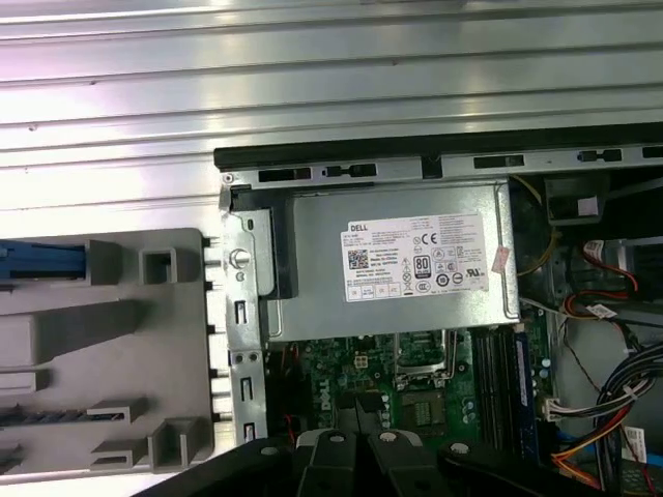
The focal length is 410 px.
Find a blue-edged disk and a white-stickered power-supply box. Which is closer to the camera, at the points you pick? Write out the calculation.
Blue-edged disk: pixel (40, 259), depth ≈ 27.9 cm
White-stickered power-supply box: pixel (395, 259), depth ≈ 22.0 cm
Comparison: 22.0 < 27.9
Closer to the camera: white-stickered power-supply box
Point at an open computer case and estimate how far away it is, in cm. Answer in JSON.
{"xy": [414, 163], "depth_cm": 21.3}
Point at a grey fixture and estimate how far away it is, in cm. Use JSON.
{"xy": [113, 353], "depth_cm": 36.2}
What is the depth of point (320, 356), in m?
0.36
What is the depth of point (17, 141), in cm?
37.7
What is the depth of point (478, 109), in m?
0.39
